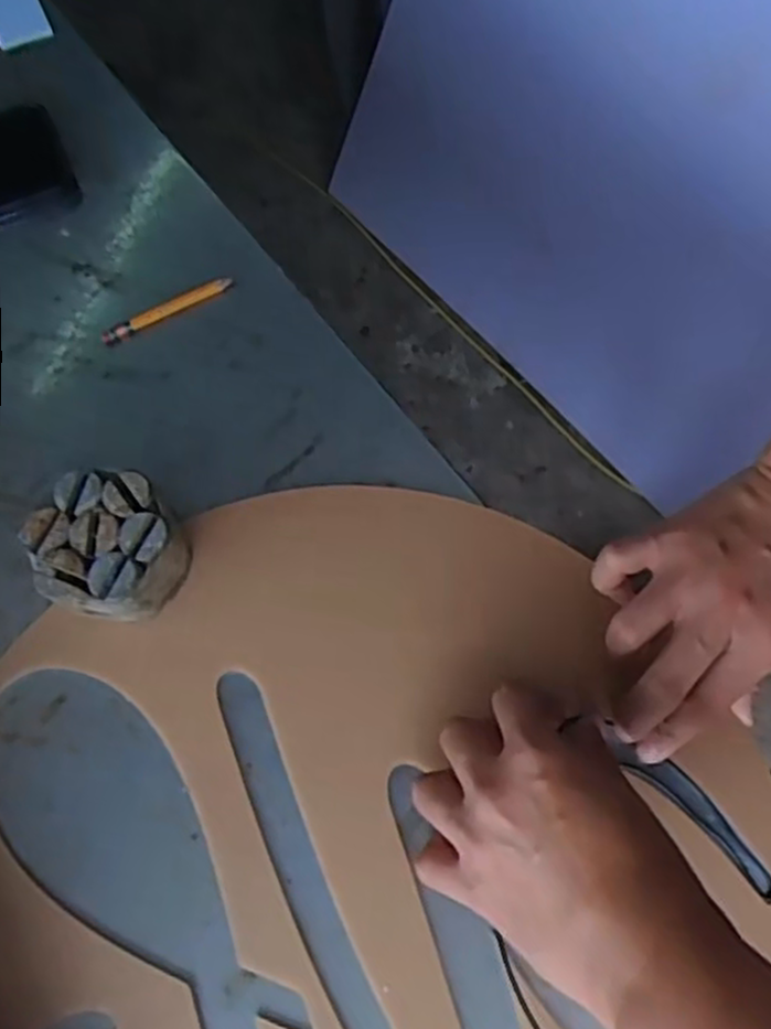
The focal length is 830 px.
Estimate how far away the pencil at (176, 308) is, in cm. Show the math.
Opposite edges: (102, 341), (232, 280)
Real size parallel to the image plane ≈ 9.0 cm
Size in pixels = √((232 − 102)² + (341 − 280)²) = 144 px
Distance from the camera = focal length × real size / size in pixels = 830 × 9.0 / 144 = 51.9 cm
